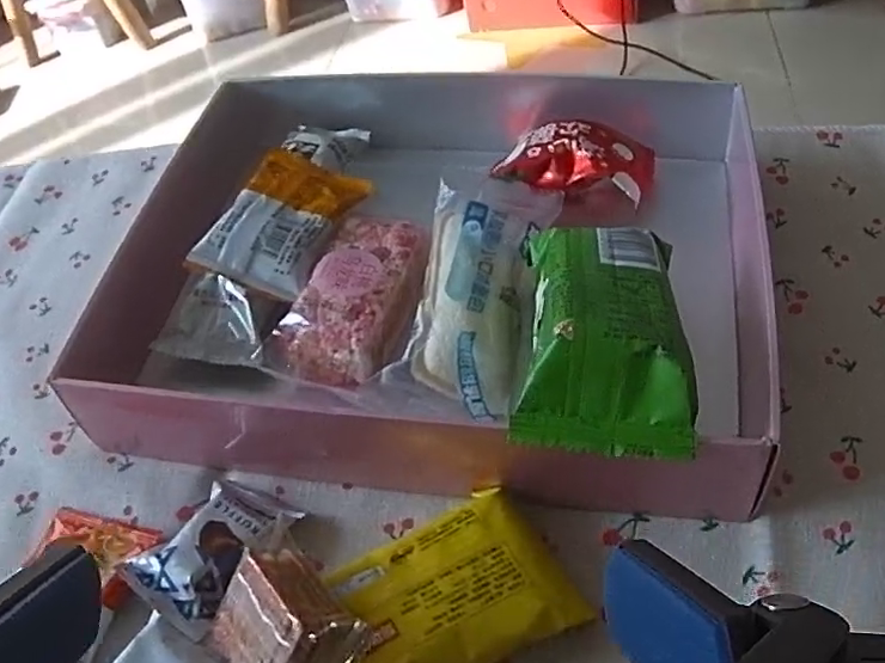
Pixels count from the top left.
Operator: To crop the green packet located at x=614, y=381 out of the photo while keeping the yellow packet located at x=468, y=591, which edge should you trim from: bottom or top?
1. bottom 2. top
Robot: 2
Operator: Which way in the image should the green packet located at x=614, y=381 be dragged so it ends up nearer the yellow packet located at x=468, y=591, right or left?
1. left 2. right
Robot: 1
Operator: If the arm swaps the places of the green packet located at x=614, y=381 and the yellow packet located at x=468, y=591, which way does the green packet located at x=614, y=381 travel in the image, left or right?
1. left 2. right
Robot: 1
